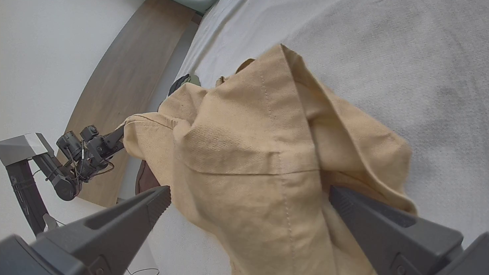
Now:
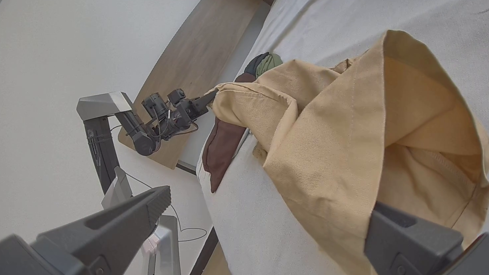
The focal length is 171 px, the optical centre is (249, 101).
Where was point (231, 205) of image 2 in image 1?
[164, 241]
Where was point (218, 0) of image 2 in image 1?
[144, 23]
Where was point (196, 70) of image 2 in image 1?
[123, 98]
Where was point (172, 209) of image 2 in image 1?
hidden
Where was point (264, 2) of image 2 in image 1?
[192, 22]
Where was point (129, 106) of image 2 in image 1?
[44, 148]
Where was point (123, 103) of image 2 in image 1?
[38, 145]
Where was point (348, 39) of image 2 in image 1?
[250, 54]
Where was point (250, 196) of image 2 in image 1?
[176, 231]
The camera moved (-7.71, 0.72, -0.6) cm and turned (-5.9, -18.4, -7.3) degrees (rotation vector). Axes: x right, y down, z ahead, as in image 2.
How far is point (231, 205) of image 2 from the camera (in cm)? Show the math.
Match in image 1: (164, 241)
Lens distortion: too large to triangulate
Estimated depth ≈ 38.1 cm
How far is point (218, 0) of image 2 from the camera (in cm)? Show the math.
Match in image 1: (144, 23)
Lens distortion: too large to triangulate
Estimated depth ≈ 112.9 cm
